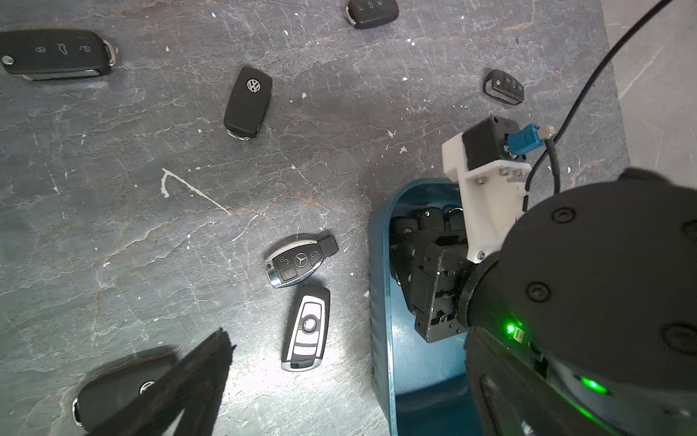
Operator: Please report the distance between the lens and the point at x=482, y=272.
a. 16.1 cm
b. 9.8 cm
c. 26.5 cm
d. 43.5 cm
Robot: a. 16.1 cm
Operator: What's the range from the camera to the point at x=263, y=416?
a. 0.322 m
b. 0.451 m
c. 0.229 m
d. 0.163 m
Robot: c. 0.229 m
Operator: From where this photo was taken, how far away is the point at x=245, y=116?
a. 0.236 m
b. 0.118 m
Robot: a. 0.236 m
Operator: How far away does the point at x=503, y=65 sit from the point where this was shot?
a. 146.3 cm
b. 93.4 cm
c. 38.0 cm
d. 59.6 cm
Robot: c. 38.0 cm
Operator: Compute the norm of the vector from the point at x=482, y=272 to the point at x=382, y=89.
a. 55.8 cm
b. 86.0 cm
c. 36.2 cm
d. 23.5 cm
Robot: d. 23.5 cm
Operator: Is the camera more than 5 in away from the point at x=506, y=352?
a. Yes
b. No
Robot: b. No
